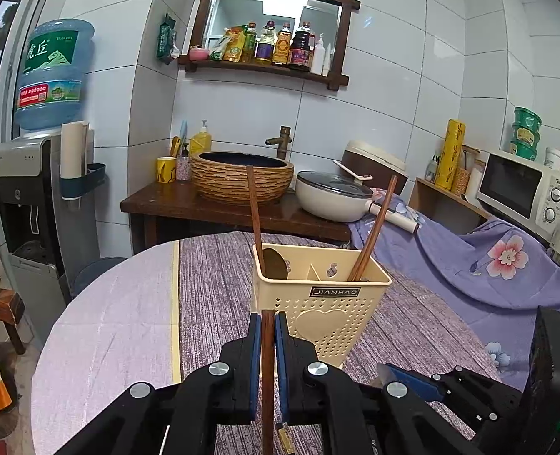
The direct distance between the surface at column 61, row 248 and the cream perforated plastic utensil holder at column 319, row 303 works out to 84.2cm.
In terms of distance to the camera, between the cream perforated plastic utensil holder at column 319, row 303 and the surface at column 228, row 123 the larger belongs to the surface at column 228, row 123.
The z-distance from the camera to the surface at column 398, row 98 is 107.8cm.
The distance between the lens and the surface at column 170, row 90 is 96.2cm.
